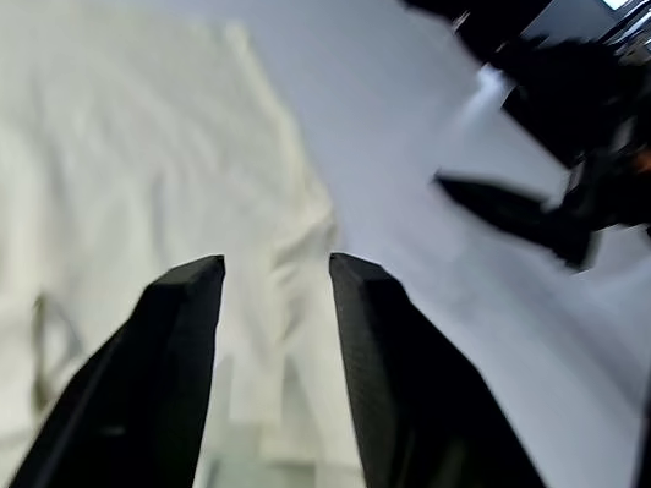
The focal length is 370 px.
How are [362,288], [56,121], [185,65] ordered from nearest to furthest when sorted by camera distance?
[362,288], [56,121], [185,65]

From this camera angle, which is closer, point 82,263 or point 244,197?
point 82,263

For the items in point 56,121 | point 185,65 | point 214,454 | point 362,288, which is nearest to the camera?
point 362,288

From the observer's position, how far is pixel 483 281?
35.0 cm

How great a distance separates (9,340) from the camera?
5.64 inches

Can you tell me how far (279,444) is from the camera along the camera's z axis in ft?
0.573

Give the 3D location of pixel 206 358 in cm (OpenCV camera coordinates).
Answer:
(-2.7, 2.6, 8.0)

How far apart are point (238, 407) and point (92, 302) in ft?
0.280

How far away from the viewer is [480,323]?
1.021ft

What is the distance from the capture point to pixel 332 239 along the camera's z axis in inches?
10.97

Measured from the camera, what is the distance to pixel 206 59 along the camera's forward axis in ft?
1.084

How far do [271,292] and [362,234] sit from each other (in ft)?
0.355

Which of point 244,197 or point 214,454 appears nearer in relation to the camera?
point 214,454

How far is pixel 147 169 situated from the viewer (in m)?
0.231

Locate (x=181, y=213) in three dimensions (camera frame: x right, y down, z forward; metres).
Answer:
(-0.089, -0.019, 0.224)

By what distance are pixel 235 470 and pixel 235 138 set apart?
0.227 meters

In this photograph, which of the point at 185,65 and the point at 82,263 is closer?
the point at 82,263

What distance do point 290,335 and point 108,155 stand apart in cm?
15.5

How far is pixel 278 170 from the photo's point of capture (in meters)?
0.293

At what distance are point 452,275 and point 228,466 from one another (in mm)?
242

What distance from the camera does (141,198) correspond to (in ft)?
0.707

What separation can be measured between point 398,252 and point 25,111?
27.1cm

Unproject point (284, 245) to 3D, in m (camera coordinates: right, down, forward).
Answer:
(-0.028, 0.001, 0.251)
